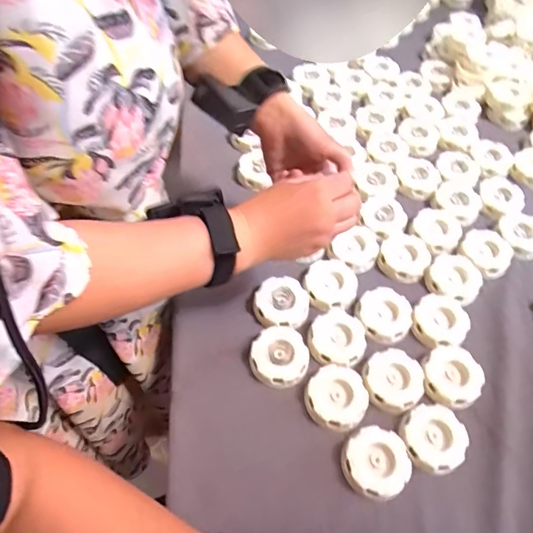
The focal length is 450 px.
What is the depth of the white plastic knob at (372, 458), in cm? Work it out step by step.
Edge pixels: (376, 425), (376, 500)
Actual size ≈ 7.2 cm
Size in the image = 500 - 425 = 75 px
Distance from the camera = focal length × actual size / size in the image = 450 × 7.2 / 75 = 43.2 cm
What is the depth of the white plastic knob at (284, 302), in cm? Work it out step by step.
Edge pixels: (252, 302), (309, 302)
Actual size ≈ 6.6 cm
Size in the image = 309 - 252 = 57 px
Distance from the camera = focal length × actual size / size in the image = 450 × 6.6 / 57 = 52.1 cm
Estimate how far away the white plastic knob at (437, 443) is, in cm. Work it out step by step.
Edge pixels: (398, 432), (467, 432)
Actual size ≈ 7.0 cm
Size in the image = 467 - 398 = 69 px
Distance from the camera = focal length × actual size / size in the image = 450 × 7.0 / 69 = 45.7 cm
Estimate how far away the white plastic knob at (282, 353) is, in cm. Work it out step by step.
Edge pixels: (279, 326), (279, 388)
Actual size ≈ 6.8 cm
Size in the image = 388 - 326 = 62 px
Distance from the camera = focal length × actual size / size in the image = 450 × 6.8 / 62 = 49.4 cm
